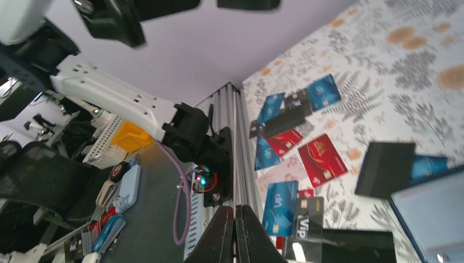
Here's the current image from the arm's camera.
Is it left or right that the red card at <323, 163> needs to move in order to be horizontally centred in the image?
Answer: left
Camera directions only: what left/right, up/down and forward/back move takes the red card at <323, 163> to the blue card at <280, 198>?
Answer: left 0.062 m, down 0.056 m, forward 0.008 m
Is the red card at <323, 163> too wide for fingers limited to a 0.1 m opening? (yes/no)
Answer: no
